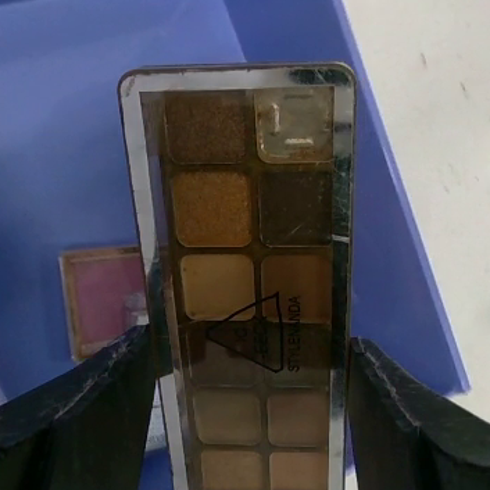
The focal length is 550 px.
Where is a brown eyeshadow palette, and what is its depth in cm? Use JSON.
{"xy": [240, 149], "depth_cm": 12.3}
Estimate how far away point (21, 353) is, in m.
0.218
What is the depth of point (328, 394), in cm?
14.9
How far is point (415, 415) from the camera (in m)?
0.089
